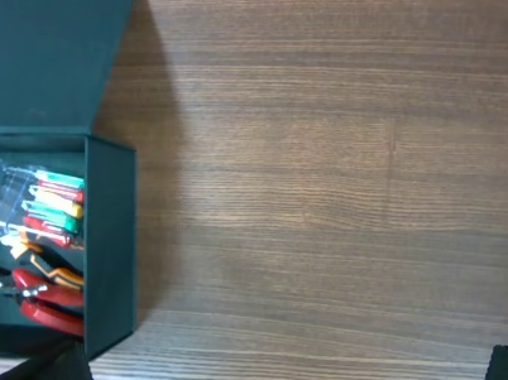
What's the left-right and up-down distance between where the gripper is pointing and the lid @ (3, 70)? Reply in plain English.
Just 24.7 centimeters left and 3.9 centimeters up.

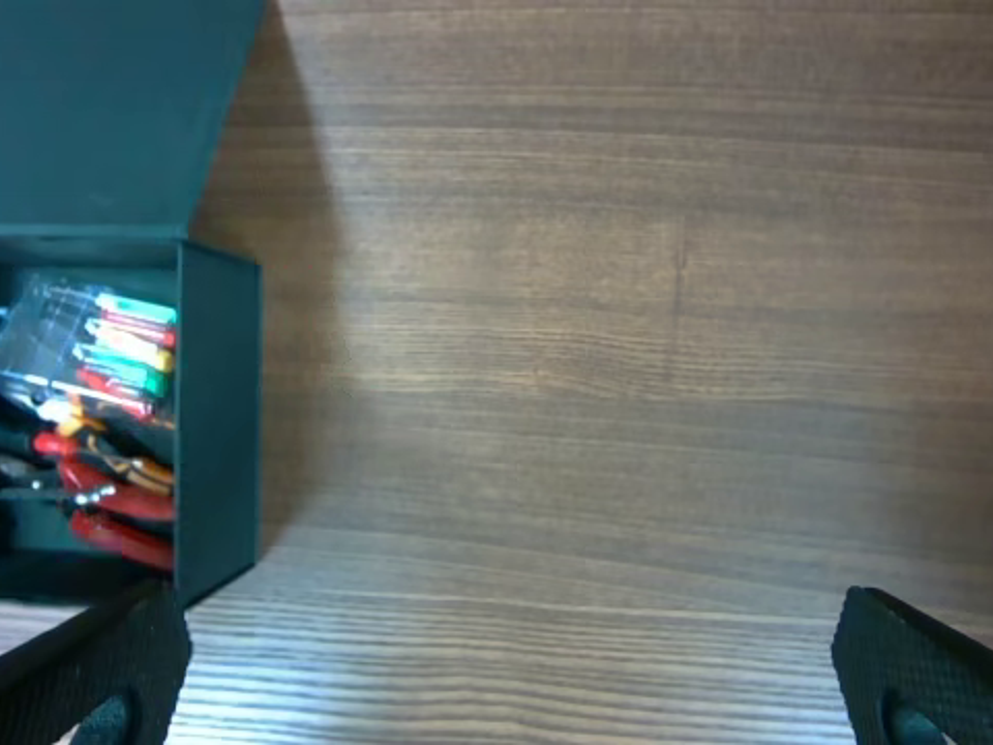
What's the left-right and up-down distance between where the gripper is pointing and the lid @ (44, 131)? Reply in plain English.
Just 24.6 centimeters left and 4.1 centimeters up.

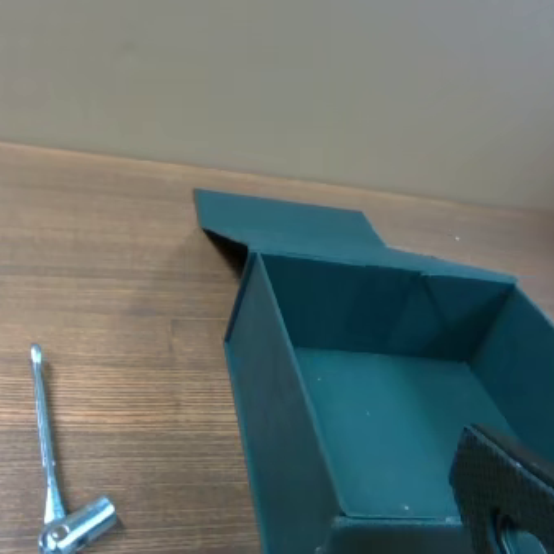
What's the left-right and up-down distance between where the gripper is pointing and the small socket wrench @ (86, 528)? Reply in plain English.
Just 5.5 centimeters left and 14.2 centimeters down.

